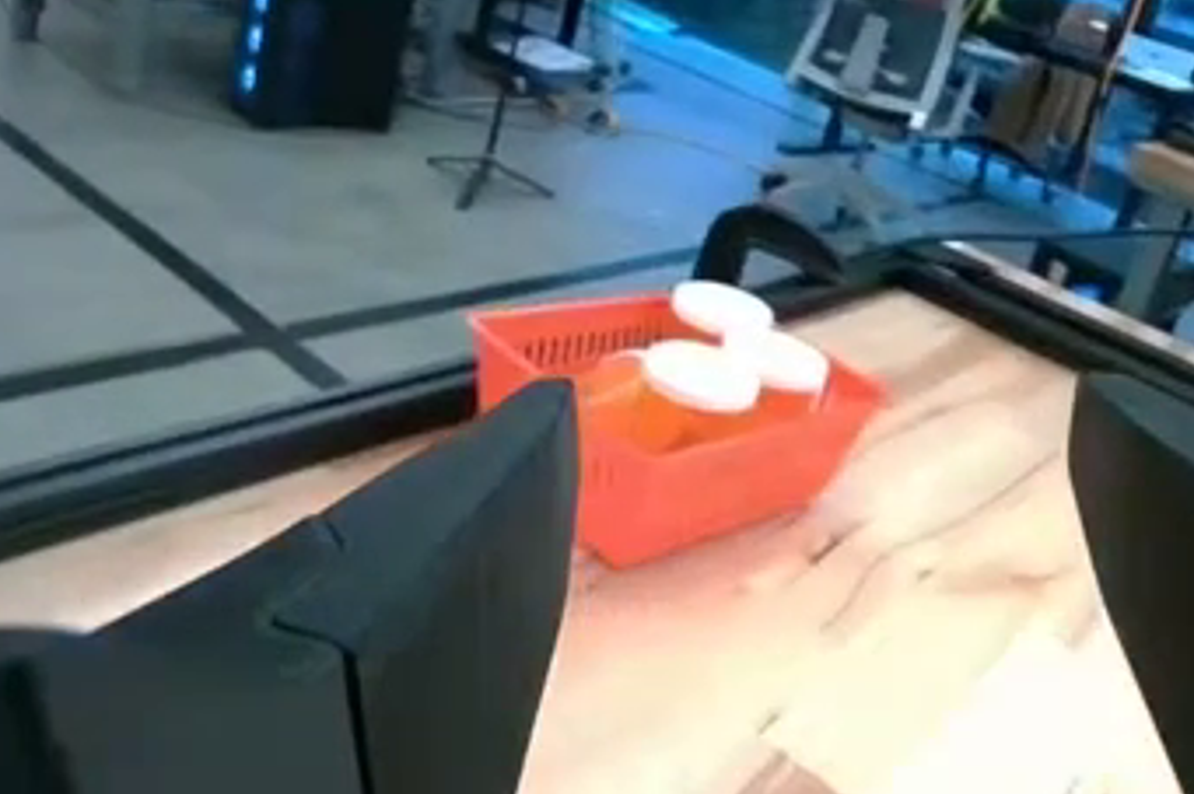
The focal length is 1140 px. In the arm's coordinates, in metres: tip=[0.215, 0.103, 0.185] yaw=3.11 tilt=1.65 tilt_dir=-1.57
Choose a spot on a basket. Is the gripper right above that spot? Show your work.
Basket: at (621, 463)
Spot straight below the gripper: below the picture
Error right in the picture ≈ -0.009 m
Error up in the picture ≈ 0.256 m
Picture right, in the arm's axes = (cos(yaw), sin(yaw)) = (cos(3.11), sin(3.11)) = (-1.000, 0.032)
Picture up, in the arm's axes = (-sin(yaw), cos(yaw)) = (-0.032, -1.000)
Move = error right * picture right + error up * picture up = -0.009 * (-1.000, 0.032) + 0.256 * (-0.032, -1.000) = (0.001, -0.256) m
Goal = tip + move = (0.215, 0.103) + (0.001, -0.256) = (0.216, -0.153) m
Distance to move = sqrt(0.001^2 + (-0.256)^2) = 0.256 m
Lined up (within 0.02 m)? 0.256 >= 0.02, so no
